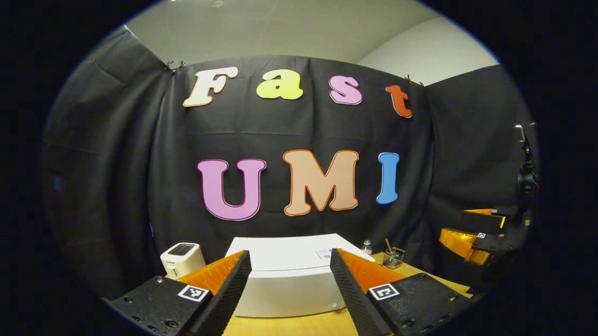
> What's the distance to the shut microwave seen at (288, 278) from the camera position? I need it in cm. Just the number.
30.0
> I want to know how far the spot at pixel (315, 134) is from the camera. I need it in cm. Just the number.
74.4
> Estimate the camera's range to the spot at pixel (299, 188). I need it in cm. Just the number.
68.6
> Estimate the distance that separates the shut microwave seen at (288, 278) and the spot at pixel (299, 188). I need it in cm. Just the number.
42.7
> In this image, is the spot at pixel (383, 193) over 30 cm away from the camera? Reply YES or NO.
YES.
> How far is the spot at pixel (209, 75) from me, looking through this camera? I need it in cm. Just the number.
69.0
